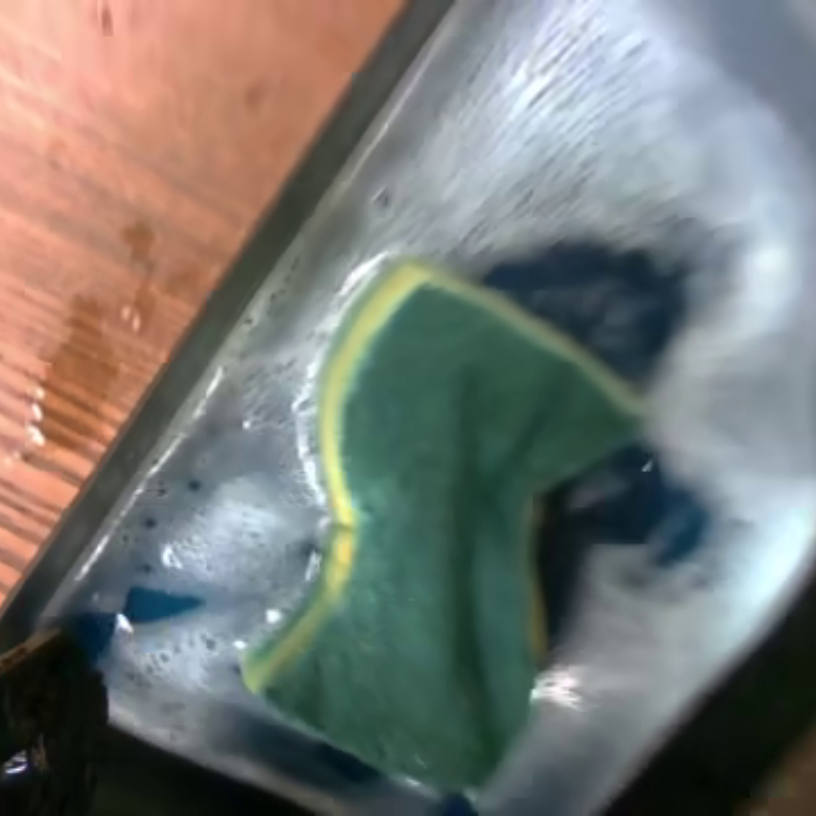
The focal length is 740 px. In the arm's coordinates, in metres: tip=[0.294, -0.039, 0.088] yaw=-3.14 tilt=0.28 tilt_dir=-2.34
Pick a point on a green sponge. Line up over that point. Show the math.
Green sponge: at (472, 409)
Spot straight below the gripper: (394, 484)
Offset right in the picture ≈ 0.016 m
Offset up in the picture ≈ 0.017 m
Picture right, in the arm's axes = (cos(yaw), sin(yaw)) = (cos(-3.14), sin(-3.14)) = (-1.000, -0.002)
Picture up, in the arm's axes = (-sin(yaw), cos(yaw)) = (0.002, -1.000)
Move = offset right × picture right + offset up × picture up = 0.016 × (-1.000, -0.002) + 0.017 × (0.002, -1.000) = (-0.016, -0.017) m
Goal = tip + move = (0.294, -0.039) + (-0.016, -0.017) = (0.278, -0.056) m
Length of the move = √((-0.016)² + (-0.017)²) = 0.023 m
Lined up before the move (within 0.02 m)? 0.023 ≥ 0.02, so no
